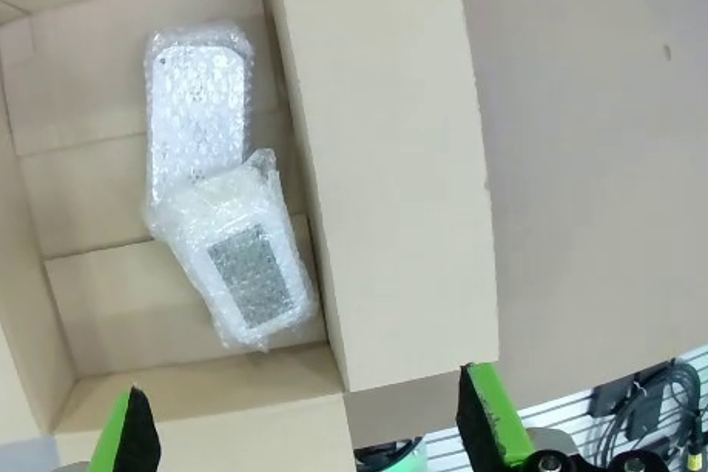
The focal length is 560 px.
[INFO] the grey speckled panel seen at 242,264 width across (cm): 4.0
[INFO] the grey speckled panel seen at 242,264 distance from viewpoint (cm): 40.1
